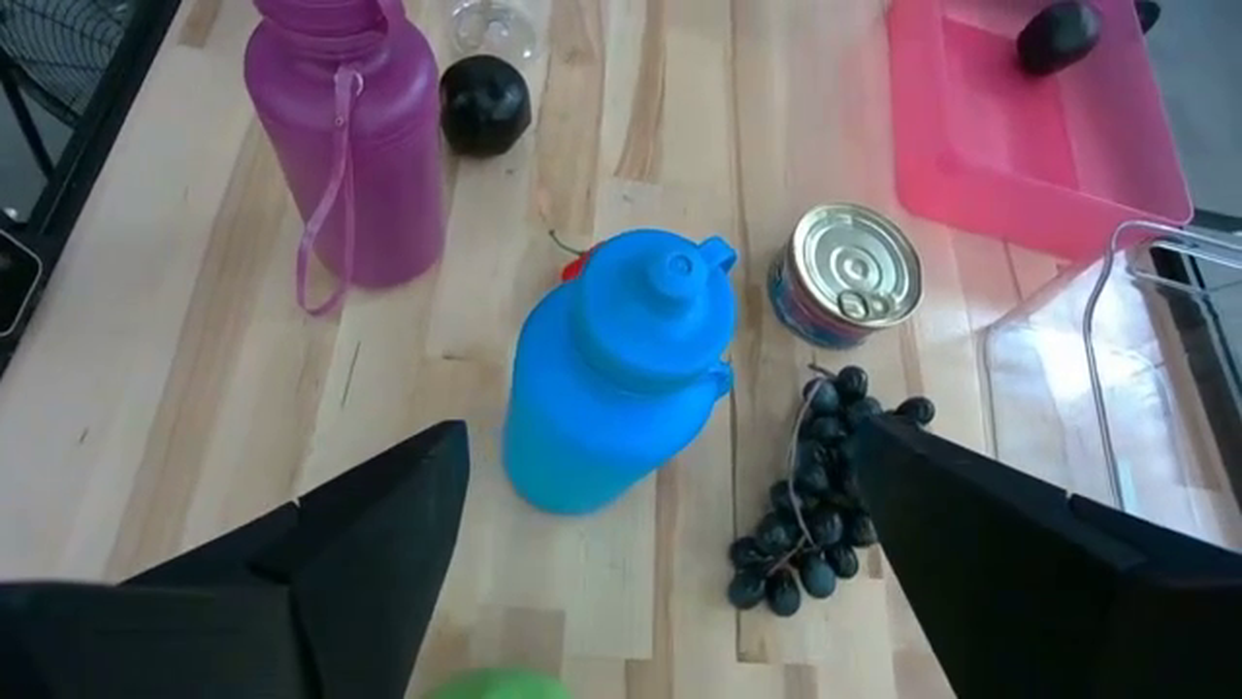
A time-of-flight sensor at the camera times light round trips. Which gives the shorter round trip: the dark fruit located at x=783, y=589 or the blue bottle located at x=623, y=377? Answer: the blue bottle
Rejecting the object shown lower in the frame, which of the dark fruit located at x=783, y=589 or the blue bottle located at x=623, y=377 would be chosen? Answer: the blue bottle
After applying np.flipud to the image, which would appear lower, the dark fruit located at x=783, y=589 or the blue bottle located at x=623, y=377? Answer: the blue bottle
Someone says the blue bottle located at x=623, y=377 is farther from the camera than the dark fruit located at x=783, y=589. Are they right? Answer: no
